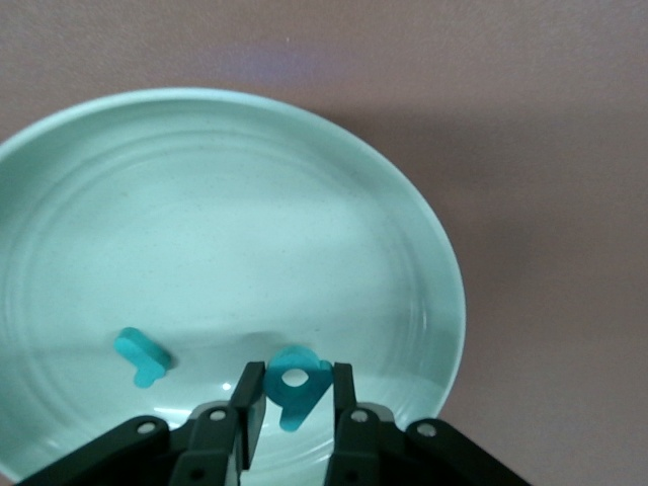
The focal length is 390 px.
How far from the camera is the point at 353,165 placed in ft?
0.448

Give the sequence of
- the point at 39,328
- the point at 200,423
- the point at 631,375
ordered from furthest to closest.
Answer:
1. the point at 631,375
2. the point at 39,328
3. the point at 200,423

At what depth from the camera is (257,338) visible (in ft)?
0.572

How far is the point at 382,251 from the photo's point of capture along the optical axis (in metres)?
0.161

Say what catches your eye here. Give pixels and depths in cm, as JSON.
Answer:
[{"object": "pale green plate", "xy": [204, 204], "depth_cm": 15.1}]

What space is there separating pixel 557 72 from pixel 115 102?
16.2 centimetres

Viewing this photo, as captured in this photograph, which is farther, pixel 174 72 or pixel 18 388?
pixel 18 388

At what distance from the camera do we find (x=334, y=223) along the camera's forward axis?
15.8cm

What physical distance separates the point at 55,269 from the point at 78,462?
82 millimetres

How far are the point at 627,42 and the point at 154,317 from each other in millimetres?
222

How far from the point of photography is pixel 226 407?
122mm

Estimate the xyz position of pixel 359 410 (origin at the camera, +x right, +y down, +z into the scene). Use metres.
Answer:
(0.010, 0.051, 0.119)

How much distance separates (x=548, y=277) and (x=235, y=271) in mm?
148

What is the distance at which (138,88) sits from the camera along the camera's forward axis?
13.9 centimetres

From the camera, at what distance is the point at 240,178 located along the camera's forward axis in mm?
148

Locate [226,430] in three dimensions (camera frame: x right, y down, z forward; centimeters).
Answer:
(-2.9, 5.3, 11.1)

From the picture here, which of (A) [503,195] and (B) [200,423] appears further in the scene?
(A) [503,195]

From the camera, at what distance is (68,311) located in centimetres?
15.8
